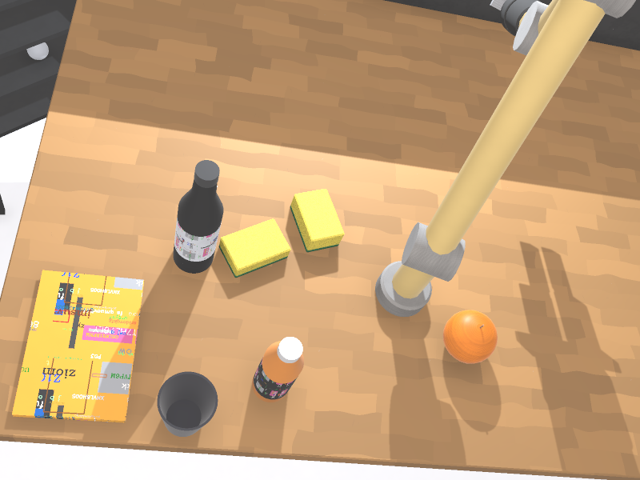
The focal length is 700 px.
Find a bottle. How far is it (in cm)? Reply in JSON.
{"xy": [278, 370], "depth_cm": 87.9}
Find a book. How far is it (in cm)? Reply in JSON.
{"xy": [80, 348], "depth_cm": 94.2}
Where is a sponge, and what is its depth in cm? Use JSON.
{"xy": [254, 248], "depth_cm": 105.3}
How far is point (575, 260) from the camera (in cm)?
121.9
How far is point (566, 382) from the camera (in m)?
1.100
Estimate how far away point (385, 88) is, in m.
1.307
